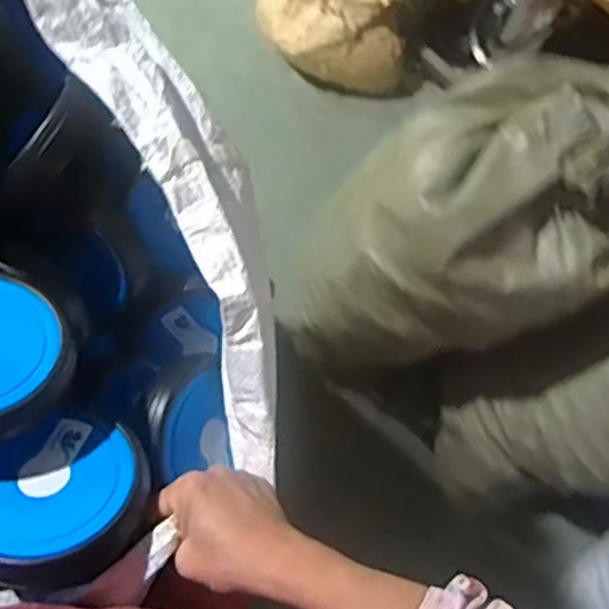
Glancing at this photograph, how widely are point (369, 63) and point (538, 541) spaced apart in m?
1.06

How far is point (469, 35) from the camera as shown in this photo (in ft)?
5.51

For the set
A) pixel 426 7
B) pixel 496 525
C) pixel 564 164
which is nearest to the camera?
pixel 564 164

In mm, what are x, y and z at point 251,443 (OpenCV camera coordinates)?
(-39, 102, 538)

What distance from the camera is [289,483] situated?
148.2 centimetres

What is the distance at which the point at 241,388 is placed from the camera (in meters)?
0.53

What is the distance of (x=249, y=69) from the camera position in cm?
173.7

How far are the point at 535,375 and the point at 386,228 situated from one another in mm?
487

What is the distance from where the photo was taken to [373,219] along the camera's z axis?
3.497ft

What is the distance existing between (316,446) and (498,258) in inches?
25.48

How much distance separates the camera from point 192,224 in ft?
1.71

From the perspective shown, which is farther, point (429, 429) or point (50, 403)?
point (429, 429)

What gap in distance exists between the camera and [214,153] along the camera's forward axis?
598 millimetres

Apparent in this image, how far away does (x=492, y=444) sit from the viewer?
1.27 m

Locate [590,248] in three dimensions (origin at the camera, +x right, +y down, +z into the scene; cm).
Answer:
(37.1, -7.2, 97.6)

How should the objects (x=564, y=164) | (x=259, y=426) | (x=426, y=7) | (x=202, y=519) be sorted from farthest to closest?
1. (x=426, y=7)
2. (x=564, y=164)
3. (x=259, y=426)
4. (x=202, y=519)

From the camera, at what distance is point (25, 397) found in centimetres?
46.3

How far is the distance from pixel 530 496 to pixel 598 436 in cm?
22.7

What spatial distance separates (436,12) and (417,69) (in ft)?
0.42

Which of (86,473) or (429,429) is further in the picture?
(429,429)

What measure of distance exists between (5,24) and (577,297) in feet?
2.57

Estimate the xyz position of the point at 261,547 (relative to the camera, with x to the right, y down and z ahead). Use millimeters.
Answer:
(-27, 151, 455)

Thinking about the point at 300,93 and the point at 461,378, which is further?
the point at 300,93
